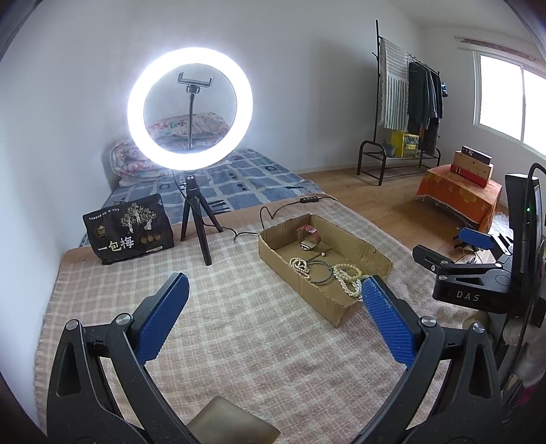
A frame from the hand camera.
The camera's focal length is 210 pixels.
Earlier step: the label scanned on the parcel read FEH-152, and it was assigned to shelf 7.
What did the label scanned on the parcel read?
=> FEH-152
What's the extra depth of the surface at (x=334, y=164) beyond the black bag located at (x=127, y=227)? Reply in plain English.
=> Looks like 1700 mm.
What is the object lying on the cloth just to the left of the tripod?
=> It is a black bag with a tree design and writing on it.
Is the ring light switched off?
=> No, it's on.
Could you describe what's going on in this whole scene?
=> A black bag and an open cardboard box holding some beaded strands lie on a checked cloth, with a lit ring light on a tripod behind them. Robot arms and gripper parts reach in from the edges. The room beyond has a bed with blue bedding, a clothes rack and a bright window.
